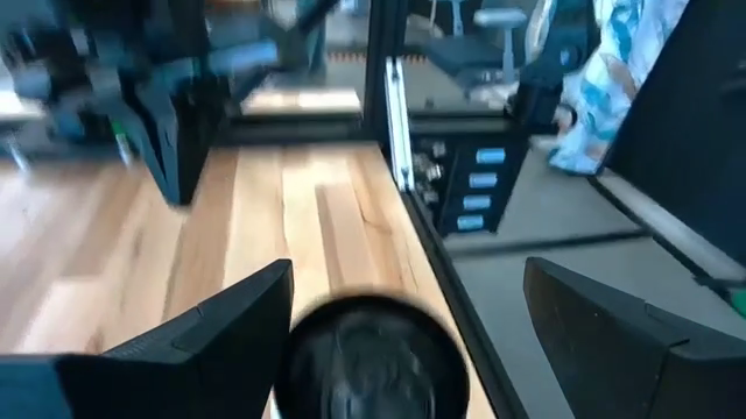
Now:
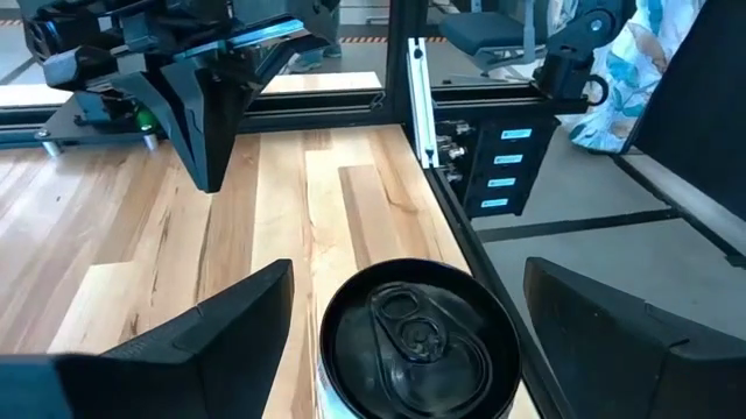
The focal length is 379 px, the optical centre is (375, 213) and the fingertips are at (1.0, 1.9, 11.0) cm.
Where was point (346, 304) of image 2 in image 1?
[308, 331]
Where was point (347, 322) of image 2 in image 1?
[306, 351]
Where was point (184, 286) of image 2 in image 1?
[153, 303]
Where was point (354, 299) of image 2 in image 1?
[318, 326]
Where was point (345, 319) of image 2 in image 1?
[304, 347]
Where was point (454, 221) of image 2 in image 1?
[427, 241]
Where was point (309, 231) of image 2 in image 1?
[283, 248]
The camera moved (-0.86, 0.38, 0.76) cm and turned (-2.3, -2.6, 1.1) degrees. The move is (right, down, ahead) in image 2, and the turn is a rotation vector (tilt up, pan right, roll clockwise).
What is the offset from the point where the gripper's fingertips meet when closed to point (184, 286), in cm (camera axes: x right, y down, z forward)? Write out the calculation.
In image 1: (153, 303)
Lens distortion: small
With the camera's turn undone = (153, 303) rotated by (2.3, 2.6, -1.1) degrees = (179, 289)
Parallax in x = 179 − 184 = -5 px, too small to triangulate
Depth ≈ 30.0 cm
Right of the camera ≈ -15.3 cm
Down from the camera ≈ 5.9 cm
Offset = (right, down, depth) − fingertips = (-15.3, 5.9, 30.0) − (1.0, 1.9, 11.0) = (-16.3, 4.0, 19.0) cm
Would the fingertips close on that exact spot? no
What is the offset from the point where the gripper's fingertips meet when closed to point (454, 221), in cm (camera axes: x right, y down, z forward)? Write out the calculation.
In image 1: (427, 241)
Lens distortion: small
With the camera's turn undone = (427, 241) rotated by (2.3, 2.6, -1.1) degrees = (445, 225)
Parallax in x = 445 − 454 = -9 px, too small to triangulate
Depth ≈ 36.9 cm
Right of the camera = (x − centre x) × depth ÷ focal length = (454 − 375) × 36.9 ÷ 379 = 7.7 cm
Down from the camera = (y − centre y) × depth ÷ focal length = (221 − 213) × 36.9 ÷ 379 = 0.8 cm
Offset = (right, down, depth) − fingertips = (7.7, 0.8, 36.9) − (1.0, 1.9, 11.0) = (6.7, -1.1, 25.9) cm
Would the fingertips close on that exact spot? no
